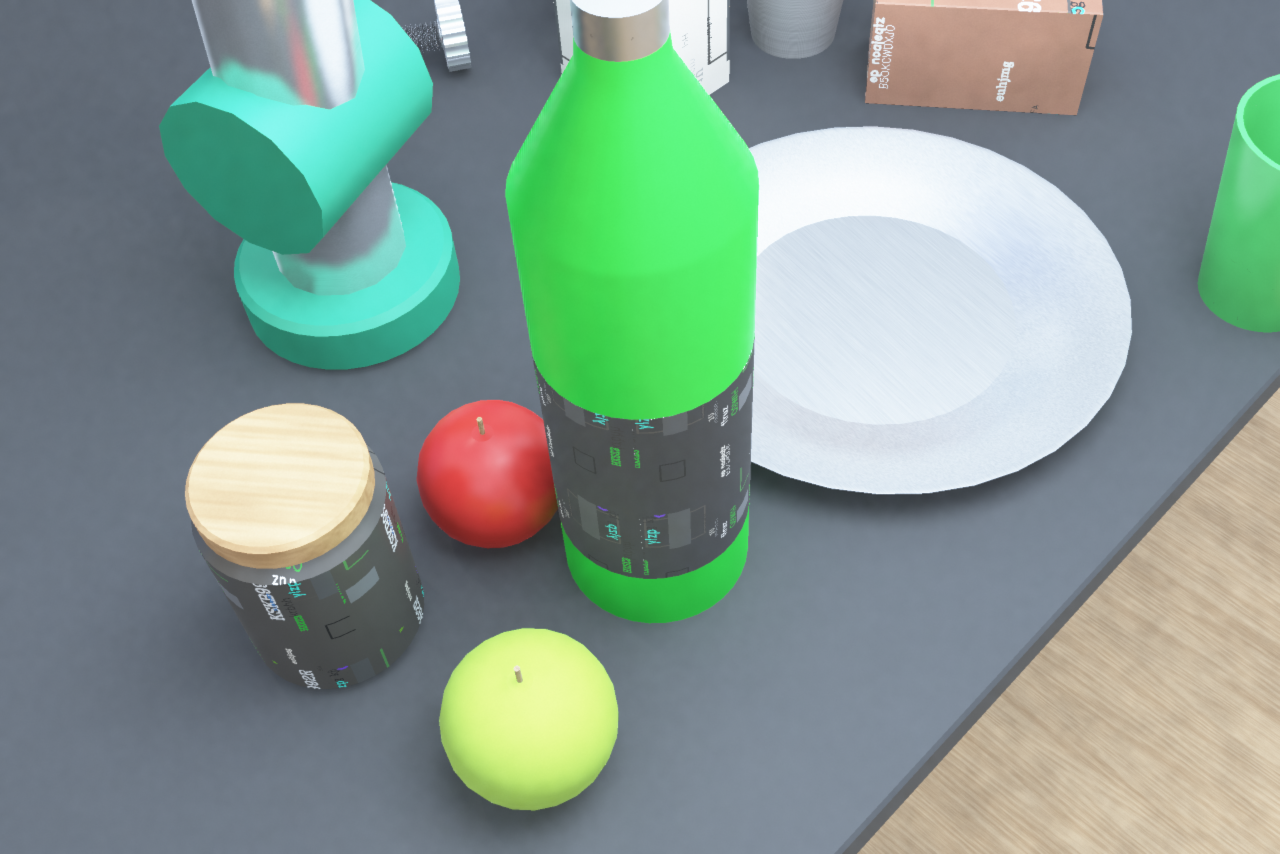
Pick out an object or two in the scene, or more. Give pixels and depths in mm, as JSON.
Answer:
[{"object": "plate", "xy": [923, 312], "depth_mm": 729}, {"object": "bottle", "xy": [641, 315], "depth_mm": 458}]

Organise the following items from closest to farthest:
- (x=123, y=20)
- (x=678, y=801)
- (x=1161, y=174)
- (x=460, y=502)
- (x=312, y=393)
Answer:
(x=678, y=801) → (x=460, y=502) → (x=312, y=393) → (x=1161, y=174) → (x=123, y=20)

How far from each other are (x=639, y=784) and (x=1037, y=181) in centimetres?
40.9

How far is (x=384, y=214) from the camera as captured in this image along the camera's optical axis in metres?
0.697

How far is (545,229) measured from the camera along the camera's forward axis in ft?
1.465

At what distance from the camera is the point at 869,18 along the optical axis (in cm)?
89.3

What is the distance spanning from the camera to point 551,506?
62.9 centimetres

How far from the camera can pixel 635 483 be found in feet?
1.761

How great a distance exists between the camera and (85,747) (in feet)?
1.976

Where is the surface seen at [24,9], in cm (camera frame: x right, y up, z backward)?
(-42.9, 29.1, -94.3)

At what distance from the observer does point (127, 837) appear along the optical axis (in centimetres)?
57.6

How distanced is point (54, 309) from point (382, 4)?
12.42 inches

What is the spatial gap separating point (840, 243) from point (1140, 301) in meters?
0.165

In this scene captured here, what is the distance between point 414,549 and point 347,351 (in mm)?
122

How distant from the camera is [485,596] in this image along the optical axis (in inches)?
25.19

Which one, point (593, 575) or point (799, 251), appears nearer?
point (593, 575)

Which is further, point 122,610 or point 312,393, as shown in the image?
point 312,393

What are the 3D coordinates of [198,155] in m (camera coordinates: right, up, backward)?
(-0.208, 0.128, -0.638)
